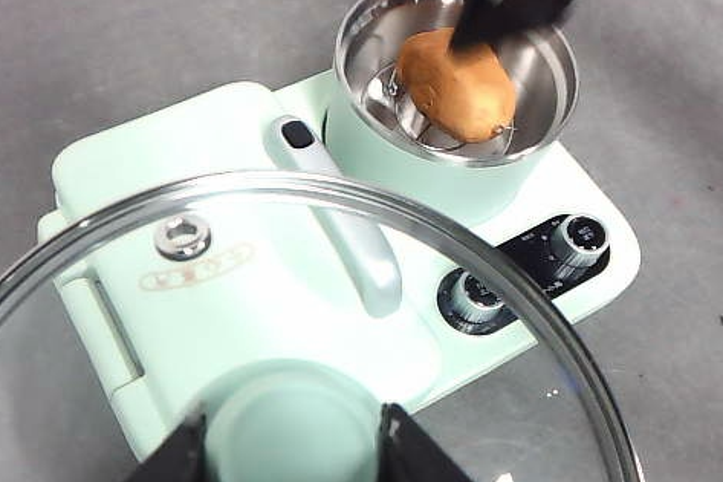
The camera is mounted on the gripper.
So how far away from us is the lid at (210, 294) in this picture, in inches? about 16.4 in
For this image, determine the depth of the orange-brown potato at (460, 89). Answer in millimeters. about 443 mm
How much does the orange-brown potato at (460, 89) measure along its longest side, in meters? about 0.087 m
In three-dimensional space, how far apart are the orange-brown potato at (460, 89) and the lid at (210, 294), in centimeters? about 20.5 cm
